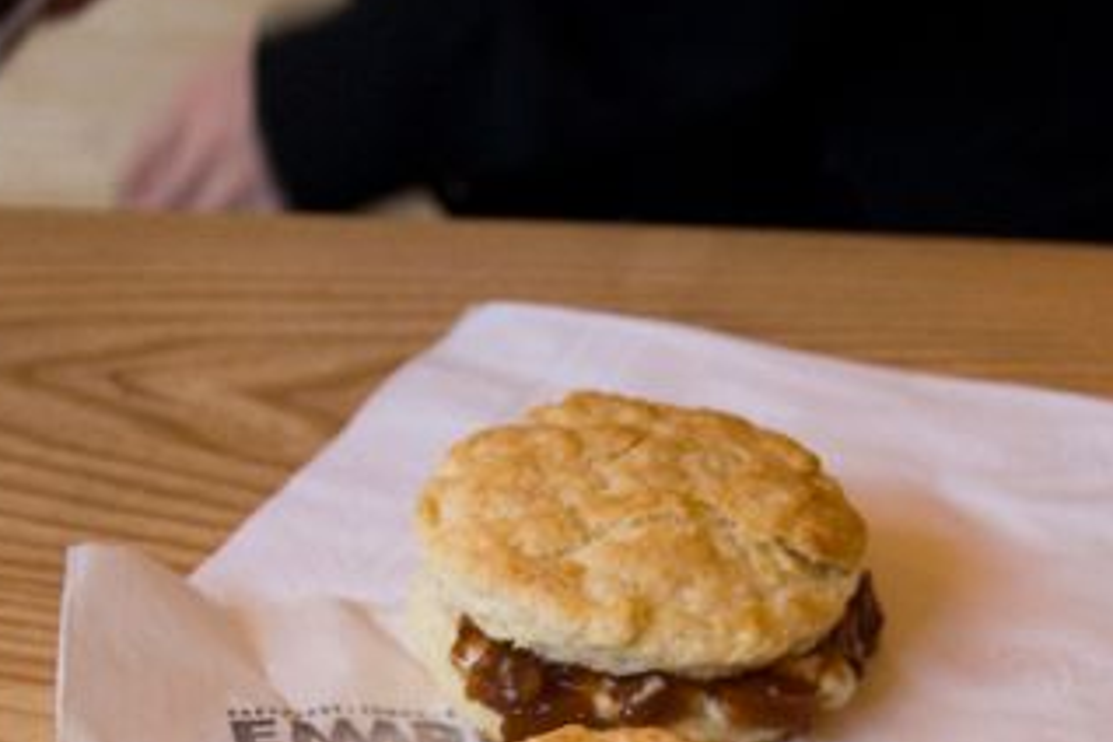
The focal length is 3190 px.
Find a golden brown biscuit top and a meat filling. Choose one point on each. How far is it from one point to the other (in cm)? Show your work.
Golden brown biscuit top: at (642, 537), depth ≈ 59.2 cm
Meat filling: at (663, 691), depth ≈ 58.7 cm
Offset across the image ≈ 2.9 cm
Depth offset = 59.2 - 58.7 = 0.5 cm
Total distance = sqrt(offset across the image^2 + depth offset^2) = sqrt(2.9^2 + 0.5^2) = 2.9 cm
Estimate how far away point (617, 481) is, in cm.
60.7
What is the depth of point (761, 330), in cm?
72.1
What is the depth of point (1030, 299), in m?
0.73
